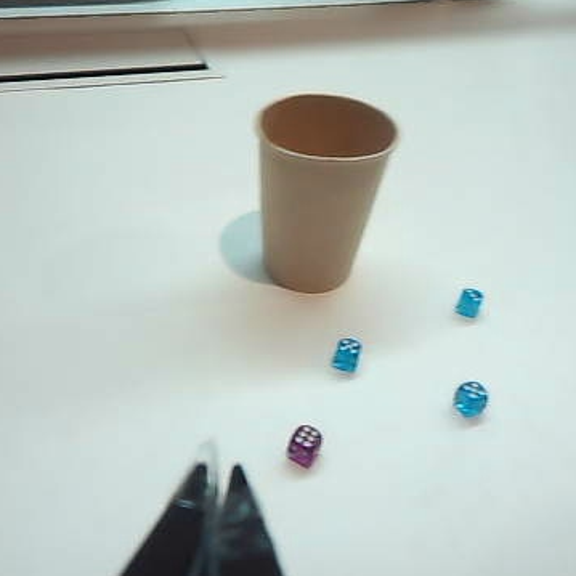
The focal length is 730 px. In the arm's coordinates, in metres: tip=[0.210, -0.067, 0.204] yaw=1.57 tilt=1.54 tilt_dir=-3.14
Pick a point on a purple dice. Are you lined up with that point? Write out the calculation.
Purple dice: pixel (305, 446)
Where the gripper would land if lowered vertically: below the image
Gap right in the image ~ 0.021 m
Gap up in the image ~ 0.151 m
Image right, in the arm's axes = (cos(yaw), sin(yaw)) = (cos(1.57), sin(1.57)) = (0.001, 1.000)
Image up, in the arm's axes = (-sin(yaw), cos(yaw)) = (-1.000, 0.001)
Move = gap right * image right + gap up * image up = 0.021 * (0.001, 1.000) + 0.151 * (-1.000, 0.001) = (-0.151, 0.021) m
Goal = tip + move = (0.210, -0.067) + (-0.151, 0.021) = (0.059, -0.046) m
Distance to move = sqrt((-0.151)**2 + 0.021**2) = 0.152 m
Lined up (within 0.02 m)? 0.152 >= 0.02, so no
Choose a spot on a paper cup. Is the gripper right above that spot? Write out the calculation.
Paper cup: pixel (321, 193)
Where the gripper would land if lowered vertically: below the image
Gap right in the image ~ 0.026 m
Gap up in the image ~ 0.252 m
Image right, in the arm's axes = (cos(yaw), sin(yaw)) = (cos(1.57), sin(1.57)) = (0.001, 1.000)
Image up, in the arm's axes = (-sin(yaw), cos(yaw)) = (-1.000, 0.001)
Move = gap right * image right + gap up * image up = 0.026 * (0.001, 1.000) + 0.252 * (-1.000, 0.001) = (-0.252, 0.026) m
Goal = tip + move = (0.210, -0.067) + (-0.252, 0.026) = (-0.042, -0.041) m
Distance to move = sqrt((-0.252)**2 + 0.026**2) = 0.253 m
Lined up (within 0.02 m)? 0.253 >= 0.02, so no
